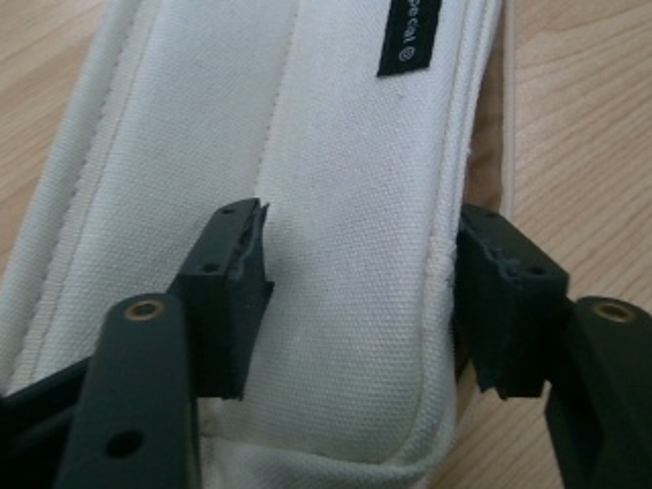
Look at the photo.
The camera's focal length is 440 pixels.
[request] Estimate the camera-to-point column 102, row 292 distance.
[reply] 4.1 inches
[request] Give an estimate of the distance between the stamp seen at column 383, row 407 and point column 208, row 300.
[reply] stamp not found
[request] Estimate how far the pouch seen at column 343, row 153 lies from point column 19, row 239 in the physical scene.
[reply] 3.2 inches
